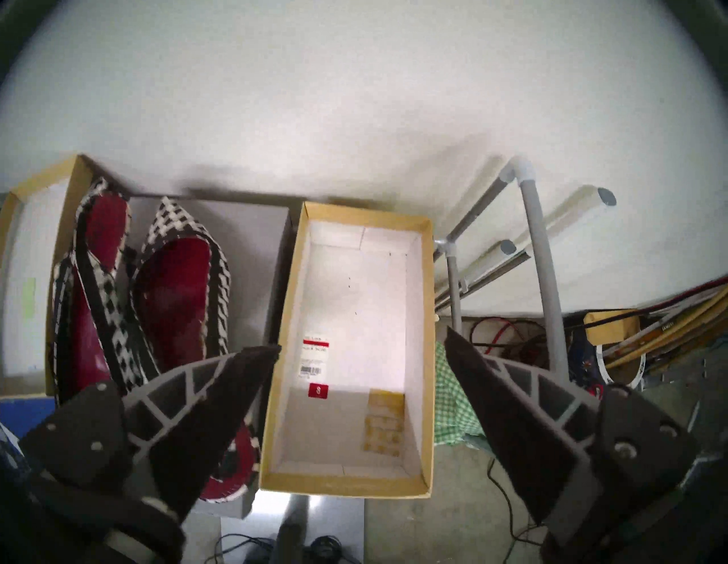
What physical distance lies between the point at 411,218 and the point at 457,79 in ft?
0.459

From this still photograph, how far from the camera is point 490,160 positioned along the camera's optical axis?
0.297 m

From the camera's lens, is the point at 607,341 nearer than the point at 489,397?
No

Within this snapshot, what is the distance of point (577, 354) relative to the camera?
1103mm

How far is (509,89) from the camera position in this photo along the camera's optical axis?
0.695 ft

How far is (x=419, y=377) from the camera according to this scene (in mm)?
284

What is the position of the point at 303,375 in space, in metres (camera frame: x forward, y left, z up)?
(0.323, 0.067, -0.118)

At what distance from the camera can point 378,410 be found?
12.63 inches

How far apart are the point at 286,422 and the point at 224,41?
366mm

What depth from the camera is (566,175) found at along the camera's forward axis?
308 mm

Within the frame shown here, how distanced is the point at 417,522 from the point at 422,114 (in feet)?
4.722

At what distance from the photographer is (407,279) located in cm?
37.8

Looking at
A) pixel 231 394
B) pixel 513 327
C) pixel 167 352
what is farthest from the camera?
pixel 513 327

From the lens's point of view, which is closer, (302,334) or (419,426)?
(419,426)

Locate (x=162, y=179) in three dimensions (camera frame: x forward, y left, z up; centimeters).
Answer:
(33.0, 25.8, 12.7)

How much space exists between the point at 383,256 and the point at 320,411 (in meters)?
0.216

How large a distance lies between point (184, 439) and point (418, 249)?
0.309m

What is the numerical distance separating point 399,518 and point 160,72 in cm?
148.9

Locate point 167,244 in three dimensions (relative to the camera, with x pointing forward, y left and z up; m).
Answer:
(0.227, 0.169, 0.028)

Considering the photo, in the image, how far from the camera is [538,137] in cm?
25.8

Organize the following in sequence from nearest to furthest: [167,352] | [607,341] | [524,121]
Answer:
[167,352], [524,121], [607,341]

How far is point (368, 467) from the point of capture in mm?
290
